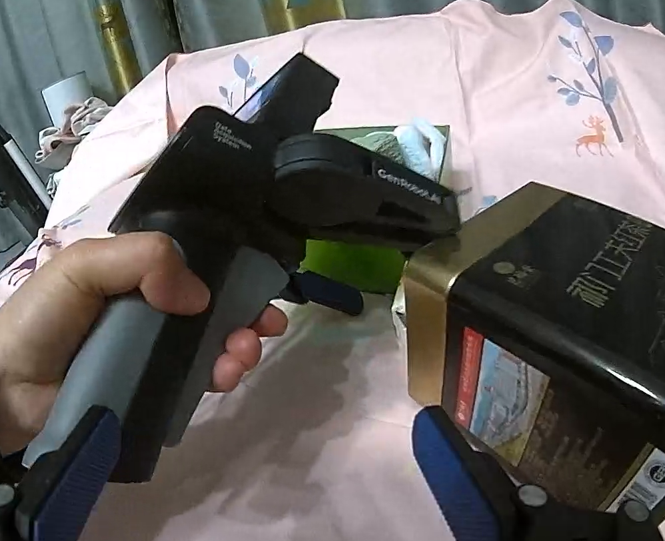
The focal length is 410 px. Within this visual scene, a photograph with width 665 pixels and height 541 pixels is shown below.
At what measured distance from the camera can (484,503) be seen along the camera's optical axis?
0.072 meters

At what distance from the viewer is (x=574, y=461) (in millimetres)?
118

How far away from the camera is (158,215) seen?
0.126 m

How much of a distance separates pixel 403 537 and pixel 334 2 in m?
1.118

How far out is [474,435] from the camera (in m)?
0.173

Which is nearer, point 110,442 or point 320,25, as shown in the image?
point 110,442

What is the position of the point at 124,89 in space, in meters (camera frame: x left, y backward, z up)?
(0.633, -1.087, 0.594)

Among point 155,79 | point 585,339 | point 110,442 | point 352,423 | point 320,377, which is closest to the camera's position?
point 110,442

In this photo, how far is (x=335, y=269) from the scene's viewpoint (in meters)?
0.293

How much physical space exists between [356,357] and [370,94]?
0.459 m

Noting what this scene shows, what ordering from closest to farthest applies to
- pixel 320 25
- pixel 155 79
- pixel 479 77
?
pixel 479 77, pixel 320 25, pixel 155 79

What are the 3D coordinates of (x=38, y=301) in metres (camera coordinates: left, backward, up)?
(0.093, -0.105, -0.008)

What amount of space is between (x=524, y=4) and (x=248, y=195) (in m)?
1.058

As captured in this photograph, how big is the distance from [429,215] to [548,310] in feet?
0.207

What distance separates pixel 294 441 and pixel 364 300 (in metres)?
0.121

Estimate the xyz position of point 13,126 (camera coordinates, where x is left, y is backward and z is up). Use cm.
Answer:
(130.8, -126.2, 65.2)

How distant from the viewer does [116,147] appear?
2.197 feet

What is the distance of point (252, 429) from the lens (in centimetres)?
20.8

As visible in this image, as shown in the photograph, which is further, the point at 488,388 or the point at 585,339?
the point at 488,388

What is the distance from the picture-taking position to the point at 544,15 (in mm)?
513

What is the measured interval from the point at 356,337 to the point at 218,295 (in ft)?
0.459

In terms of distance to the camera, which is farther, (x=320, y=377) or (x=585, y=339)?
(x=320, y=377)

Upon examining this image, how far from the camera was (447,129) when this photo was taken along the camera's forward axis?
38.7 centimetres
